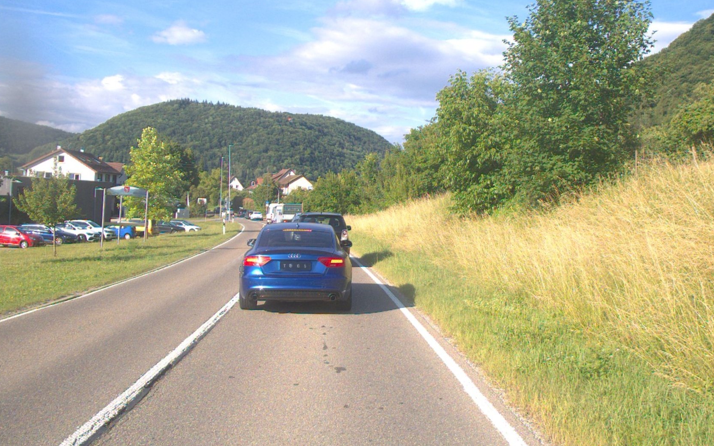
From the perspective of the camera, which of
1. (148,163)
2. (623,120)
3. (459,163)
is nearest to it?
(623,120)

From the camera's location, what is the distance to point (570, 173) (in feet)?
66.9

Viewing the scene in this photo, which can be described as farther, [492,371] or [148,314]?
[148,314]

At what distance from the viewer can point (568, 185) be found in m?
20.1

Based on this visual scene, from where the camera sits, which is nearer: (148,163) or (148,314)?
(148,314)

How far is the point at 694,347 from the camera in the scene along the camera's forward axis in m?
6.02

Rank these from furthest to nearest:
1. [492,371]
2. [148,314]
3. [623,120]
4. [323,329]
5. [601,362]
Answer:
[623,120]
[148,314]
[323,329]
[492,371]
[601,362]

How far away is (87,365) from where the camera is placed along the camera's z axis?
7.00 meters

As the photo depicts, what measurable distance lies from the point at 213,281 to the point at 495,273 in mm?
6483

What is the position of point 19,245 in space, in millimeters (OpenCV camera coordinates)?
(-23231, 1444, 48017)

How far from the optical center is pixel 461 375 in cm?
674

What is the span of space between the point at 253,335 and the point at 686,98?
137 feet

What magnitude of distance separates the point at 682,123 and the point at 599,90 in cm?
2567

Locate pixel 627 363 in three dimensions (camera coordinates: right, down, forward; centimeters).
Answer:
(245, 121, 621)

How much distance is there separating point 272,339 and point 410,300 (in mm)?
4810

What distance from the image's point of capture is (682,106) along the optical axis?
43.0m

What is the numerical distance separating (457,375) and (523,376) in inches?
26.9

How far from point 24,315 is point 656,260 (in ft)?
29.7

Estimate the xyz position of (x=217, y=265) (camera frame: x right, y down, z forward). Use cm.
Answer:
(-415, 121, 2064)

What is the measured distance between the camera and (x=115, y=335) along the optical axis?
28.5 feet

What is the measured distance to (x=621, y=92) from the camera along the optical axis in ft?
66.9

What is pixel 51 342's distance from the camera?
8190 millimetres

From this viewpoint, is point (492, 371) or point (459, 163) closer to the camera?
point (492, 371)
